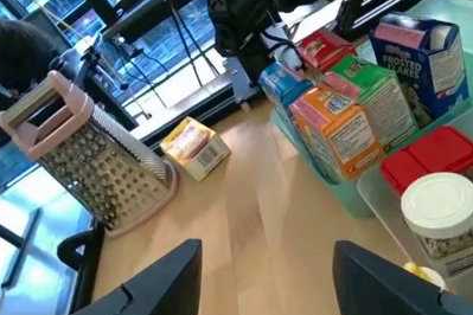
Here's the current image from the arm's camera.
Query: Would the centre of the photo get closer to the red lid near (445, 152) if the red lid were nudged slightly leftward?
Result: yes
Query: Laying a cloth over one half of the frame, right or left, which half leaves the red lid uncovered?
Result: left
